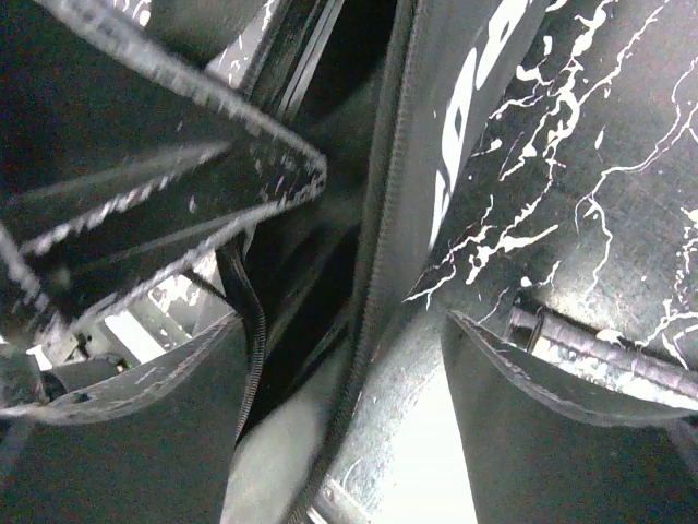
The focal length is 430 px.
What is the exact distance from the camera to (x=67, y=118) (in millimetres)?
70

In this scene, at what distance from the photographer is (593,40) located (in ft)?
0.843

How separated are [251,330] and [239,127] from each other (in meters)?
0.068

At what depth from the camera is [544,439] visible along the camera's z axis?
0.239 ft

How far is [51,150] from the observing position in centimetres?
7.3

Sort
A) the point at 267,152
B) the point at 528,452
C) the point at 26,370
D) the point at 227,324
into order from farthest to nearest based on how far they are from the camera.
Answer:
1. the point at 26,370
2. the point at 227,324
3. the point at 267,152
4. the point at 528,452

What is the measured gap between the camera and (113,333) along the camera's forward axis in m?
0.383

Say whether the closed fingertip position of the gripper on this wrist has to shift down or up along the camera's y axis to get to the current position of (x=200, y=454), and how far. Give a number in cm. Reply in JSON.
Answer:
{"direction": "down", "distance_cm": 2.4}

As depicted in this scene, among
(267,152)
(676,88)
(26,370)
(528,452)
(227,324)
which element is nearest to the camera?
(528,452)

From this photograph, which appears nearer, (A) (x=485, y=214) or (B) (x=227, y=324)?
(B) (x=227, y=324)

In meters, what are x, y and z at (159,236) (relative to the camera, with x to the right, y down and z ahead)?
(-0.045, -0.007, 0.099)

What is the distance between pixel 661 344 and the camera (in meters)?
0.240

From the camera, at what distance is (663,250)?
0.791 ft

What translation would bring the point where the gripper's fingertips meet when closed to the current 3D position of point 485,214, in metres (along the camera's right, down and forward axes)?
(0.088, -0.053, 0.128)

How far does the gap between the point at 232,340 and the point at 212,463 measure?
34 mm

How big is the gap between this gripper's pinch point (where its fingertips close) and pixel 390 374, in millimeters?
161

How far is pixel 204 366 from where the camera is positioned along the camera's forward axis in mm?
101

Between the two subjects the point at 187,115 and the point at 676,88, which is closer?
the point at 187,115

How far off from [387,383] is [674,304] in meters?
0.179

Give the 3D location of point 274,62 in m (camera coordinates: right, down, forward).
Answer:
(-0.018, -0.046, 0.096)

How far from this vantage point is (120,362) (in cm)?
36.9

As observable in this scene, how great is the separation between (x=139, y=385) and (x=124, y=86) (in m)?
0.055

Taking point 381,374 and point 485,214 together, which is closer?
point 485,214

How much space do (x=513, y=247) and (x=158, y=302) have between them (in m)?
0.296

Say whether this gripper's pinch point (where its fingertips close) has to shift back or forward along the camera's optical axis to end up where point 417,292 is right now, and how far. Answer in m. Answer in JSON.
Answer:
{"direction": "forward", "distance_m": 0.143}

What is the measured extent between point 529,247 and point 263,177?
208 mm

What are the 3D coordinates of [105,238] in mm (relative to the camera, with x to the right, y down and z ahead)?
(-52, -6, 89)
